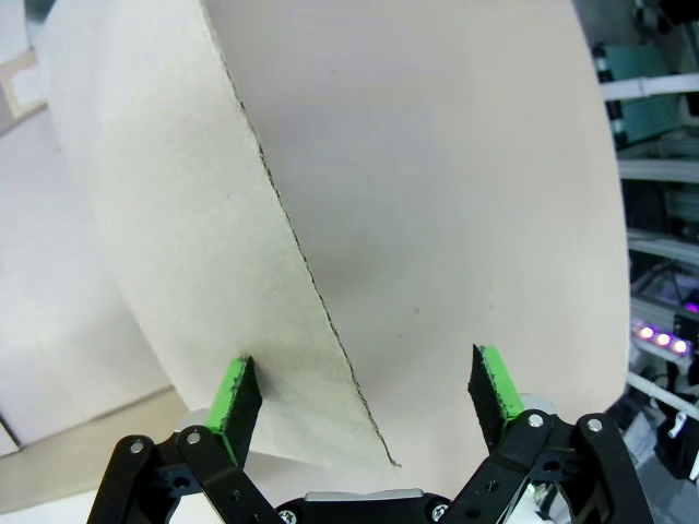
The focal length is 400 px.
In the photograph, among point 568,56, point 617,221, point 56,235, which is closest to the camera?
point 56,235

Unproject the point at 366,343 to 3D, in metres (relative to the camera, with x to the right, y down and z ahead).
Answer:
(0.013, 0.062, 0.331)

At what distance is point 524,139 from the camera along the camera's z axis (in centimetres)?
33.4

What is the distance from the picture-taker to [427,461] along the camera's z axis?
38.2cm

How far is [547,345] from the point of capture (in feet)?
1.29

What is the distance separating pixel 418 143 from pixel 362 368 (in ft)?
0.64

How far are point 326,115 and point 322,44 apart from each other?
0.189 ft

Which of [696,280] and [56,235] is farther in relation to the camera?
[696,280]

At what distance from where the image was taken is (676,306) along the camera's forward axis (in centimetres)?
105.9

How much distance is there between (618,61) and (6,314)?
1737mm

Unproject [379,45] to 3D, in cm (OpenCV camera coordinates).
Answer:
(2.3, -17.8, 28.1)

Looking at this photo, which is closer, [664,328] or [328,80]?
[328,80]

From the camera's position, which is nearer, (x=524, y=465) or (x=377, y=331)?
(x=524, y=465)

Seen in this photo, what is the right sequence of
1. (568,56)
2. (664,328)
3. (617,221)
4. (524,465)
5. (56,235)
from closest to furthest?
(524,465) → (56,235) → (568,56) → (617,221) → (664,328)

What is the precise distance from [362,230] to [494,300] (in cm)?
14.8

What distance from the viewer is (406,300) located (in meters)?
0.33

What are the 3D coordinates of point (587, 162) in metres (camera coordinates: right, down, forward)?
(0.251, -0.115, 0.361)

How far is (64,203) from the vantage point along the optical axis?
239mm

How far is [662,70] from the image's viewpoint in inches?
46.24

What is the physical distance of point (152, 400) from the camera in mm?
284

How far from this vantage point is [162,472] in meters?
0.09

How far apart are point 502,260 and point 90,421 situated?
15.72 inches
